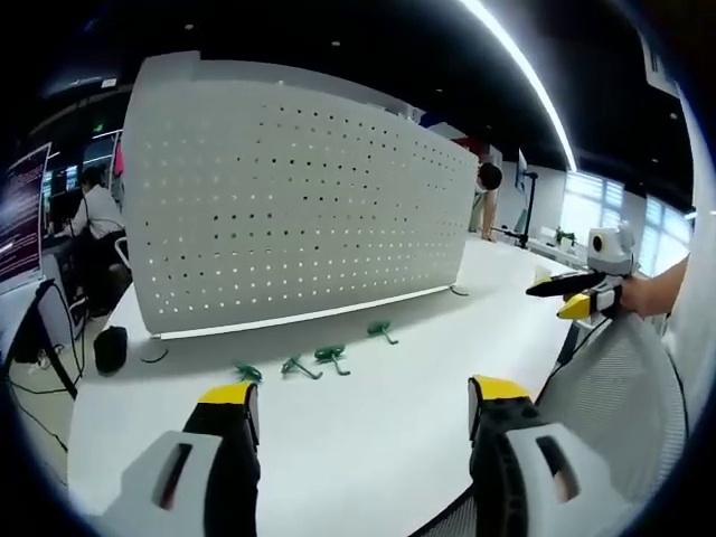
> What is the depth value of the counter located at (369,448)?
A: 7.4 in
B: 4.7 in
A
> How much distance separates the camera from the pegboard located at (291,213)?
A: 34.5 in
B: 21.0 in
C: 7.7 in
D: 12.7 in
D
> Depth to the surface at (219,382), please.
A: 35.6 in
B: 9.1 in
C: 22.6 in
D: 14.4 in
B
